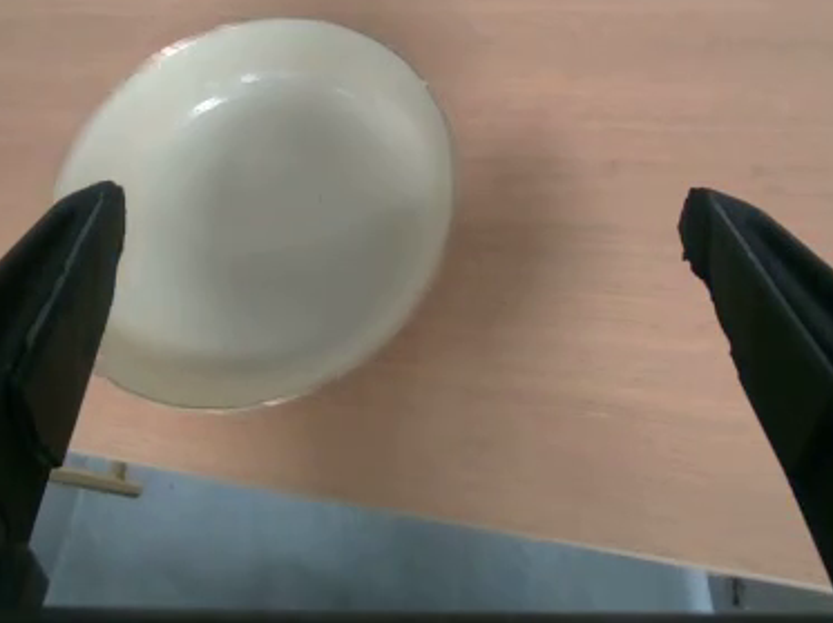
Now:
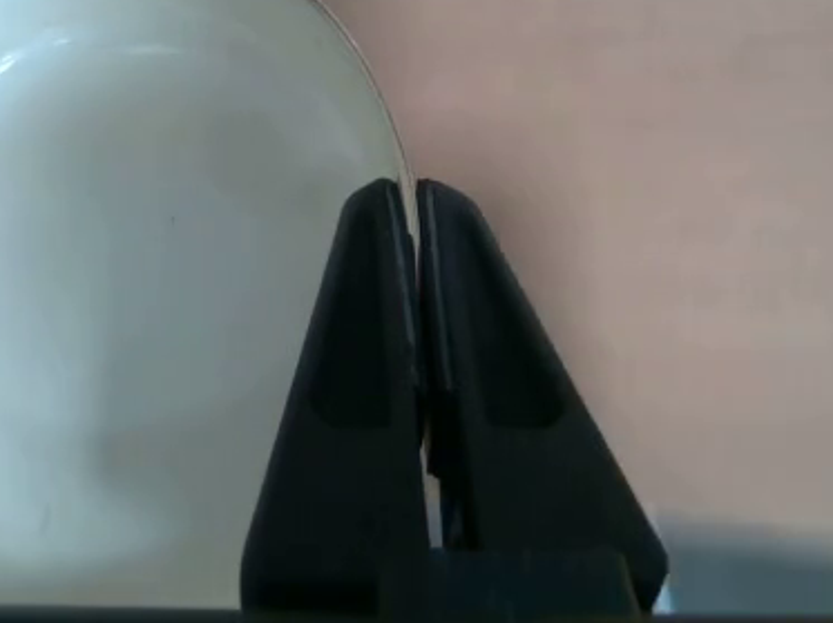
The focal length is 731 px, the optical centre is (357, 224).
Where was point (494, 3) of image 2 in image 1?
[553, 129]
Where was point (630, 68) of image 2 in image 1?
[663, 187]
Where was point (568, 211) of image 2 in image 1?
[608, 301]
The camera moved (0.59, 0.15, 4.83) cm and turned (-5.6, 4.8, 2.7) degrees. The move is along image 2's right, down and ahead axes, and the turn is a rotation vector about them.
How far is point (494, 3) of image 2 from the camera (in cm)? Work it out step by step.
Same point in image 1: (553, 129)
Lens distortion: small
Corrected for the turn = (553, 129) rotated by (5.6, -4.8, -2.7) degrees = (485, 50)
Parallax in y = 50 − 3 = 47 px
Pixels from centre = 50 − 224 = -174 px
Depth = (focal length × move down − pixels from centre × move ahead) / parallax = (731 × 0.15 − (-174) × 4.83) / 47 = (109.65 − (-840.42)) / 47 = 950.07 / 47 = 20.2 cm
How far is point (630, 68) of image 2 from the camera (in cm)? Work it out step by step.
Same point in image 1: (663, 187)
Lens distortion: small
Corrected for the turn = (663, 187) rotated by (5.6, -4.8, -2.7) degrees = (592, 104)
Parallax in x = 592 − 630 = -38 px
Pixels from centre = 592 − 357 = 235 px
Depth = (focal length × move right − pixels from centre × move ahead) / parallax = (731 × 0.59 − 235 × 4.83) / (-38) = (431.29 − 1135.05) / (-38) = -703.76 / (-38) = 18.5 cm
